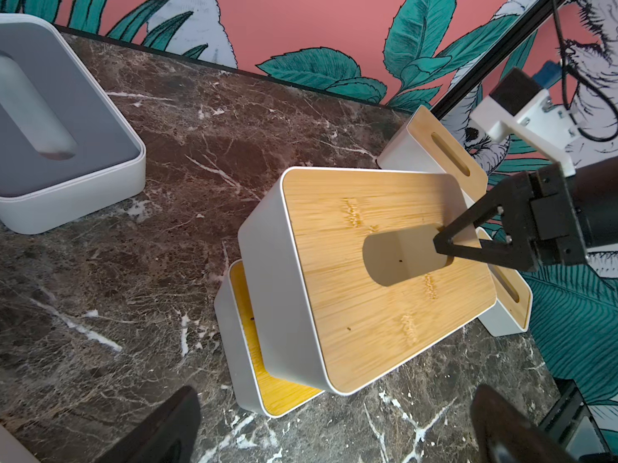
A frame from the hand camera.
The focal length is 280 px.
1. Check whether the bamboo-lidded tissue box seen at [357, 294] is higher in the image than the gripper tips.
yes
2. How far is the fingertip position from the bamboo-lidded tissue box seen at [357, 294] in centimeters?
around 8.4 cm
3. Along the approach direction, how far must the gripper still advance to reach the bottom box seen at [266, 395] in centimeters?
around 8.3 cm
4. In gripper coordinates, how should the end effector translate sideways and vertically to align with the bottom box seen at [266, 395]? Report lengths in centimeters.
5.2 cm to the left, 11.3 cm down
